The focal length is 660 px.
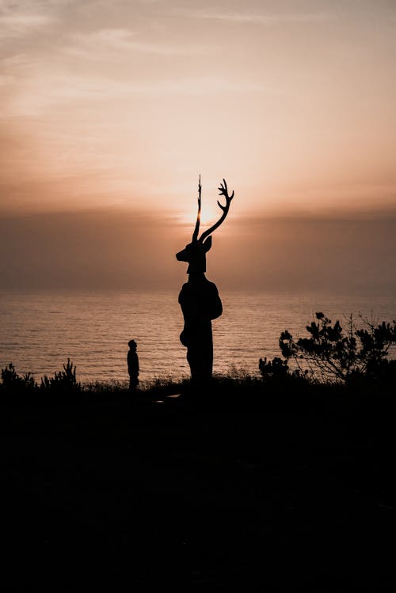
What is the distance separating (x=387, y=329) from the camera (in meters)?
21.7

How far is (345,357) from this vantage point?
2295 centimetres

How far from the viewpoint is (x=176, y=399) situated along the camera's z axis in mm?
15461

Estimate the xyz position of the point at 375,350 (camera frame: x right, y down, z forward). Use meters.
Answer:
(5.93, 1.82, 21.97)

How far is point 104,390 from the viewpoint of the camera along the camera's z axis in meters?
18.0

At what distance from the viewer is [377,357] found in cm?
2194

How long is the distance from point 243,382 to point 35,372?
64.4 metres

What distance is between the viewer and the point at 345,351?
2302cm

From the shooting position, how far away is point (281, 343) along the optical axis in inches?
907

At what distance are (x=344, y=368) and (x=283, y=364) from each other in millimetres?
2376

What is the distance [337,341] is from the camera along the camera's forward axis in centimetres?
2300

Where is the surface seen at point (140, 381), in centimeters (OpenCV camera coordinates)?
(-207, 307, 2367)

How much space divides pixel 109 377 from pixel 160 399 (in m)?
59.3

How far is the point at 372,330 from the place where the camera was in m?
22.6

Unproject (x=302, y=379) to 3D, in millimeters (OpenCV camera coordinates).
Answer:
(2649, 2109, 16547)
